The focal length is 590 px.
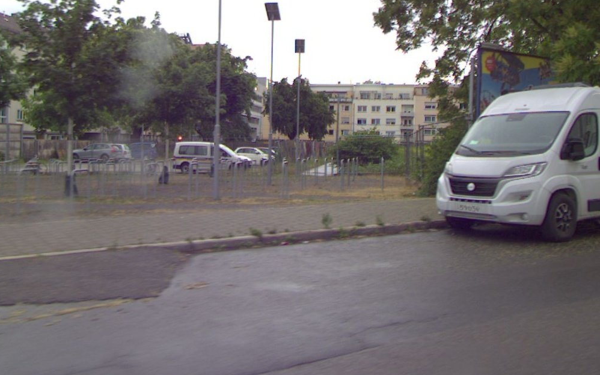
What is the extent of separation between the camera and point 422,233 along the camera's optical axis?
1017cm

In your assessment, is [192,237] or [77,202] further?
[77,202]

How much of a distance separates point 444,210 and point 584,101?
2.83 meters

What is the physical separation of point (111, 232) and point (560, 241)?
269 inches

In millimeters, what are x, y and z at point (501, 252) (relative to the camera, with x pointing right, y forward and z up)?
(2752, 8705, -840)

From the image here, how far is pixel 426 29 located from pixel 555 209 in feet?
30.3

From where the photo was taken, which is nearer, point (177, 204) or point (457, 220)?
point (457, 220)

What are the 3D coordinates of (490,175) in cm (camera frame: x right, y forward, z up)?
(298, 987, 21)

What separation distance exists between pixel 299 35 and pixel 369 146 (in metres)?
8.28

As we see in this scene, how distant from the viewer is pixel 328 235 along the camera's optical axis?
976 cm

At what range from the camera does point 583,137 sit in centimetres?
1052

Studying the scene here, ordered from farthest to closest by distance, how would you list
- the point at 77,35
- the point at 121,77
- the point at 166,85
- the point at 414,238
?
1. the point at 166,85
2. the point at 121,77
3. the point at 77,35
4. the point at 414,238

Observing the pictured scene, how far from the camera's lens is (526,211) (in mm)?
9574

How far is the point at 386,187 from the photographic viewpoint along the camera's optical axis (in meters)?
17.6

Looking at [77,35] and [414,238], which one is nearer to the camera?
[414,238]

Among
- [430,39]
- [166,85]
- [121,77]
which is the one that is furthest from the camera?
[166,85]

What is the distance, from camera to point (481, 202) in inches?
387

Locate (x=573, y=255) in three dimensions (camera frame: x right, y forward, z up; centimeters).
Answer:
(359, 847, -84)

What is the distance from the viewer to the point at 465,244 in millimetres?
9494

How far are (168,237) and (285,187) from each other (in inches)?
372

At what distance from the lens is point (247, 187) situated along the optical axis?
58.5 ft

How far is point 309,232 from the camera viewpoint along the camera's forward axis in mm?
9560

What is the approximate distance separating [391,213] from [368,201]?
1.57 metres
